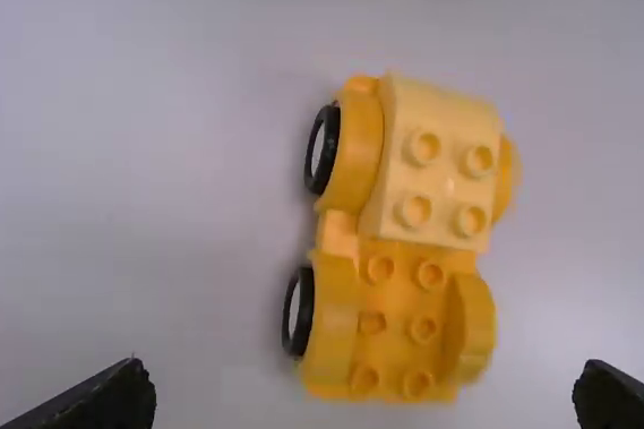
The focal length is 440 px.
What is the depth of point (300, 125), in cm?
14.6
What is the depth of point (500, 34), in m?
0.171
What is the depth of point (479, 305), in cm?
13.4
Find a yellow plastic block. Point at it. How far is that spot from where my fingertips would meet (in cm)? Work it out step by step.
Where the fingertips would meet: pixel (360, 386), depth ≈ 9.5 cm
Yellow plastic block: pixel (432, 194), depth ≈ 12.1 cm
Ahead = object depth - fingertip depth = 12.1 - 9.5 = 2.6 cm
Right of the fingertips ≈ 2.0 cm
Down from the fingertips ≈ -4.3 cm
Distance = sqrt(ahead^2 + right^2 + down^2) = sqrt(2.6^2 + 2.0^2 + (-4.3)^2) = 5.4 cm
